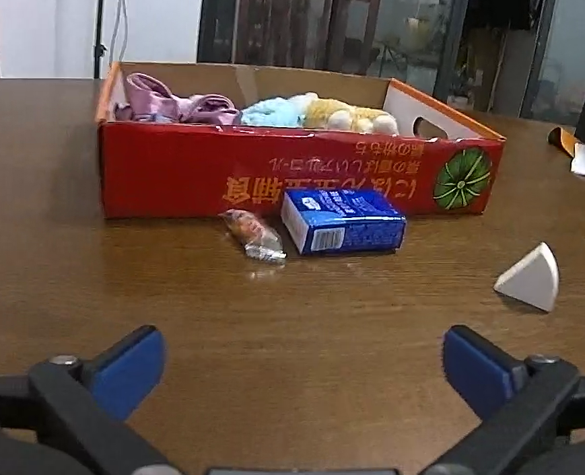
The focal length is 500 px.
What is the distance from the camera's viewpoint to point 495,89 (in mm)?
2621

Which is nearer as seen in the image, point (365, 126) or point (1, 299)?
point (1, 299)

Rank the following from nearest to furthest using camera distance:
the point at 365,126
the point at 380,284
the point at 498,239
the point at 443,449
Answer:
the point at 443,449, the point at 380,284, the point at 498,239, the point at 365,126

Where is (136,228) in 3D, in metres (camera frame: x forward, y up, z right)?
(0.333, 0.006, -0.107)

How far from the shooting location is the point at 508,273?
1.055 feet

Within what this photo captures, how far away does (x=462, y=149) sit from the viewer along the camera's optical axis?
0.387 m

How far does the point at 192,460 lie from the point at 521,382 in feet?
0.446

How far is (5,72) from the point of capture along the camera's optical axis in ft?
4.177

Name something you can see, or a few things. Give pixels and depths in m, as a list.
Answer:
- yellow plush (349, 115): 0.462 m
- red cardboard box (295, 177): 0.359 m
- blue carton (342, 223): 0.327 m
- light blue plush (271, 112): 0.453 m
- white wedge-shaped sponge (530, 276): 0.306 m
- small snack packet (254, 234): 0.323 m

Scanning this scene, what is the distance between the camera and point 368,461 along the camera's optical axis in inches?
7.64

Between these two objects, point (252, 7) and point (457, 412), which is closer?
point (457, 412)

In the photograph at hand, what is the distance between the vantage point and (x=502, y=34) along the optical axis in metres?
2.437

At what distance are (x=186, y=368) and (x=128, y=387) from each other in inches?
4.49

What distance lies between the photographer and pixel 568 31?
2.219m

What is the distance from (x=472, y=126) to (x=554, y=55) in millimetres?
2378

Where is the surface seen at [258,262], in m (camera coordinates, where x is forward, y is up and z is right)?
(0.318, -0.016, -0.022)

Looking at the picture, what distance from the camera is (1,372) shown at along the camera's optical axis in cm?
20.1

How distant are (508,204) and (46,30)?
5.801 feet
